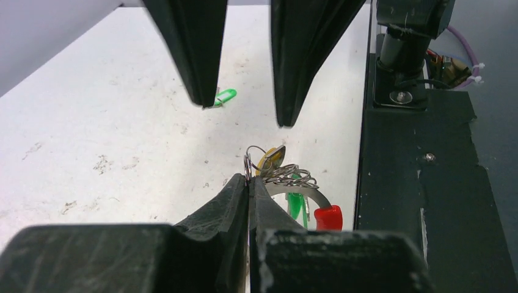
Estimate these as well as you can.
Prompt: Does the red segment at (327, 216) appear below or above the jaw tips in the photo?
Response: Below.

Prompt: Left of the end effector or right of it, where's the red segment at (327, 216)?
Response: Right.

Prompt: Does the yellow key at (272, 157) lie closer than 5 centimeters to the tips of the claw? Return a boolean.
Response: True

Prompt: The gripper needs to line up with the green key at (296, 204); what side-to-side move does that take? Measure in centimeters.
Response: 3.1 centimeters to the right.

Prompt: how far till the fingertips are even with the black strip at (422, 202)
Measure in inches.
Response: 2.2 inches.

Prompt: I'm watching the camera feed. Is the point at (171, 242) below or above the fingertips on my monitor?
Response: Below.

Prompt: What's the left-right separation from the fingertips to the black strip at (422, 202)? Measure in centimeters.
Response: 18.3 centimeters to the right.

